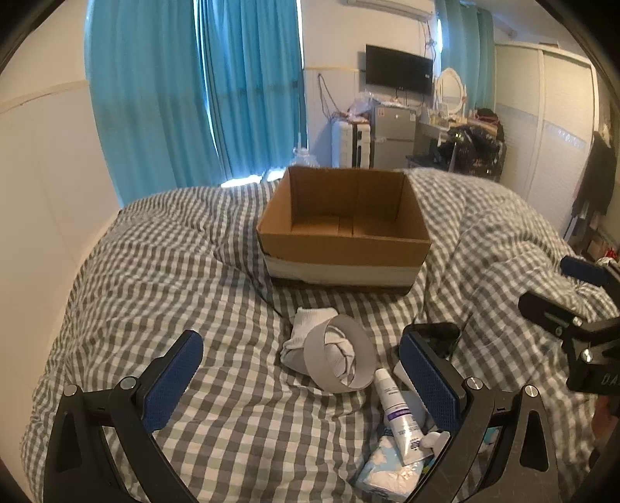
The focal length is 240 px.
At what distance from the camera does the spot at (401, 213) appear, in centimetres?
around 39.8 centimetres
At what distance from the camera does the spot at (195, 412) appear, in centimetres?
around 16.0 centimetres
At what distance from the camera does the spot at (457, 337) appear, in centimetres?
around 23.1 centimetres
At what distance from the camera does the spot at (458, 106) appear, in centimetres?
around 168.7 centimetres
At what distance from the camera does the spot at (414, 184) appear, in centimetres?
around 48.8 centimetres
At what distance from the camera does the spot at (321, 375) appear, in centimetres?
around 22.3 centimetres
